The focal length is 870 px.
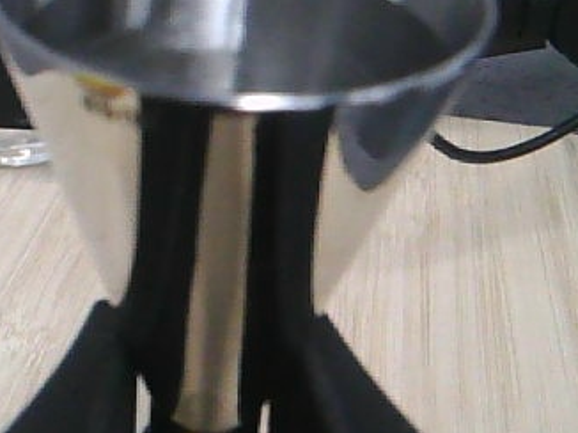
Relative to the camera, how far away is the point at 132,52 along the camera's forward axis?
10.0 cm

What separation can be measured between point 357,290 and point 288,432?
7.17 inches

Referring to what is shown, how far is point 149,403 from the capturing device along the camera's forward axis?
90 millimetres

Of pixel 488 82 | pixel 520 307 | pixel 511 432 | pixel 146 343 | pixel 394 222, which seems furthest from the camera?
pixel 488 82

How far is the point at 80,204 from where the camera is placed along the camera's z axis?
8.2 centimetres

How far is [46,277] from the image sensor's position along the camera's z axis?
0.868ft

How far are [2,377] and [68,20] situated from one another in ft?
0.538

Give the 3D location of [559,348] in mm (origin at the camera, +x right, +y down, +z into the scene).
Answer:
(75, 36, 262)

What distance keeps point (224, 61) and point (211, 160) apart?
0.127 feet

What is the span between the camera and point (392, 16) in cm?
9.7

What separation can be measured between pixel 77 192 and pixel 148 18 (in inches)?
1.15

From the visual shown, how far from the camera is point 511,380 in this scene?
25.1 cm

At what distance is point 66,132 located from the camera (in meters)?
0.073

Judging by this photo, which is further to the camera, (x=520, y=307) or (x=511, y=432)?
(x=520, y=307)

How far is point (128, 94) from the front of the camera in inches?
2.53

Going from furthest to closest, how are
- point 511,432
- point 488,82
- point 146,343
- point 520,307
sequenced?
point 488,82 → point 520,307 → point 511,432 → point 146,343

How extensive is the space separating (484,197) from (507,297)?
4.9 cm

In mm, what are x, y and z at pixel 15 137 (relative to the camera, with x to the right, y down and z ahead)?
(-100, -28, 311)

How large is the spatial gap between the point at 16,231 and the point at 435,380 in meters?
0.136

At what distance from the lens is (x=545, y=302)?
10.88 inches

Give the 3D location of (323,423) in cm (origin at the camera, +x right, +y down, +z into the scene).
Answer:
(0.3, 2.0, 8.7)

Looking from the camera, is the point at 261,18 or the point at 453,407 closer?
the point at 261,18

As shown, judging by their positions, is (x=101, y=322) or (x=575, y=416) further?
(x=575, y=416)
